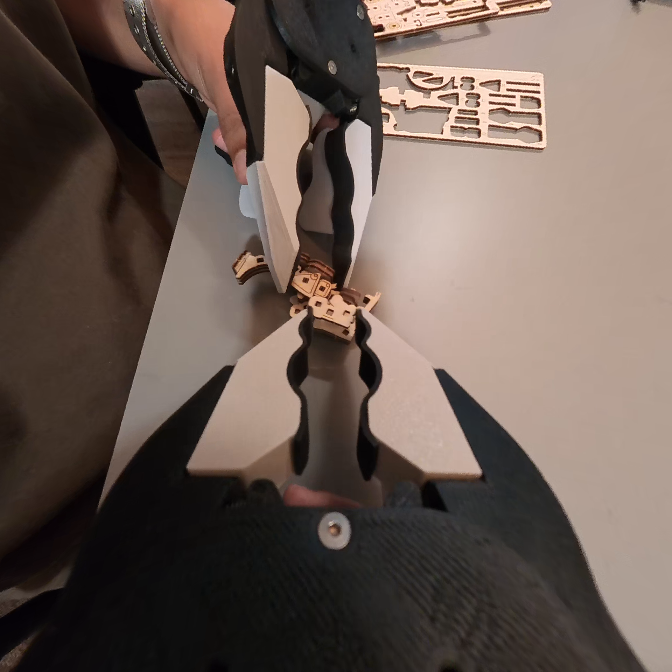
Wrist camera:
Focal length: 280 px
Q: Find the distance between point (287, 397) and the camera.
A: 8.2 cm from the camera.
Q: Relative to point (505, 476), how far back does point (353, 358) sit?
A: Roughly 11.4 cm.
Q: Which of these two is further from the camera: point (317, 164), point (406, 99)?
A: My answer is point (406, 99).
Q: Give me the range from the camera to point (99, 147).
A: Approximately 20.2 cm.
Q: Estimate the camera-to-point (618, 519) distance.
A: Looks like 14.2 cm.
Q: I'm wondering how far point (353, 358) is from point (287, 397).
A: Looks like 9.8 cm.
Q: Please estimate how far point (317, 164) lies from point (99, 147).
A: Approximately 16.0 cm.
